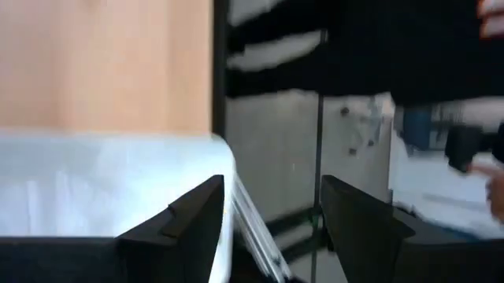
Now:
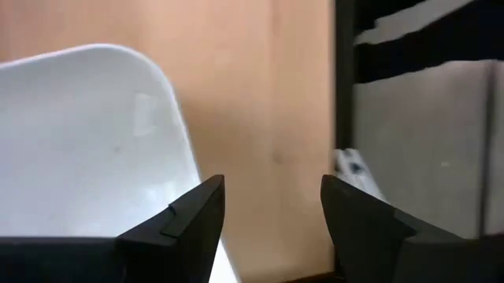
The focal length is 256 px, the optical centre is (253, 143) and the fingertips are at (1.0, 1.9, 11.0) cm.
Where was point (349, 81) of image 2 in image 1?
[222, 93]
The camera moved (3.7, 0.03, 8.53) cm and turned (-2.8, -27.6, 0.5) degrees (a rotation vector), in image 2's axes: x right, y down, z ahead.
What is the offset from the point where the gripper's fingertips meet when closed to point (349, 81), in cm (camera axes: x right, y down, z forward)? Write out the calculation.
Match in image 1: (222, 93)
Lens distortion: too large to triangulate
Depth ≈ 21.3 cm
Right of the camera = (x − centre x) × depth / focal length = (349 − 253) × 21.3 / 256 = 8.0 cm
Down from the camera = (y − centre y) × depth / focal length = (81 − 143) × 21.3 / 256 = -5.2 cm
Offset = (right, down, depth) − fingertips = (8.0, -5.2, 21.3) − (1.0, 1.9, 11.0) = (7.0, -7.1, 10.3) cm
Between the fingers? no
